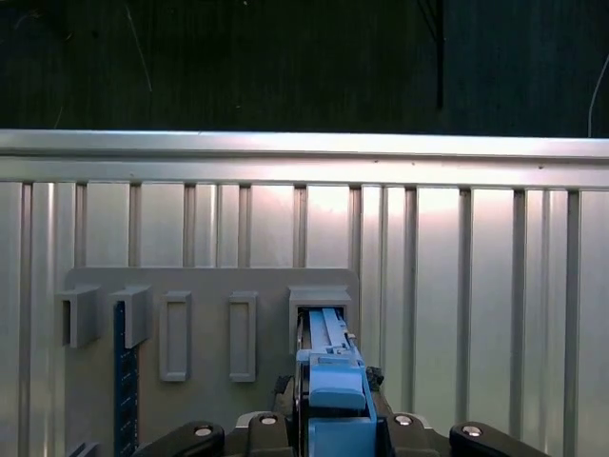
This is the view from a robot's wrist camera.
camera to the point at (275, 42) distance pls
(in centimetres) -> 110.3cm
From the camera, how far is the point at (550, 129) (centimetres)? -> 110.9cm
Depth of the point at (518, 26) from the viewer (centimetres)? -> 110.8cm
